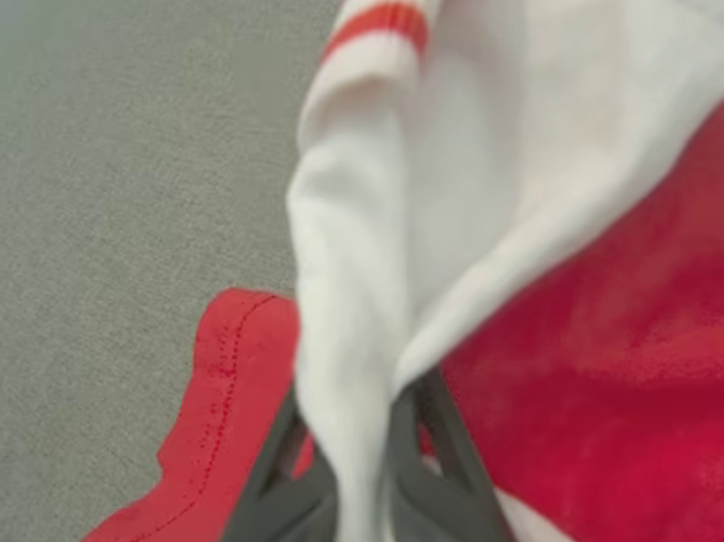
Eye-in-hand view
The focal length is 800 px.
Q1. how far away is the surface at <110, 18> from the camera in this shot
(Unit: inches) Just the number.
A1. 20.1

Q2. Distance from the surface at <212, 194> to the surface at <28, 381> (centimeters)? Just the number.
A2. 11.5

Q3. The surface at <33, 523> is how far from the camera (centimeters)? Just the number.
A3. 30.1

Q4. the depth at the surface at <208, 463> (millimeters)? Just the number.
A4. 238

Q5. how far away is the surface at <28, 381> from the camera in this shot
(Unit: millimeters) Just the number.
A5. 342

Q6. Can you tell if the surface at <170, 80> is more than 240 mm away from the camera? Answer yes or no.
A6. yes

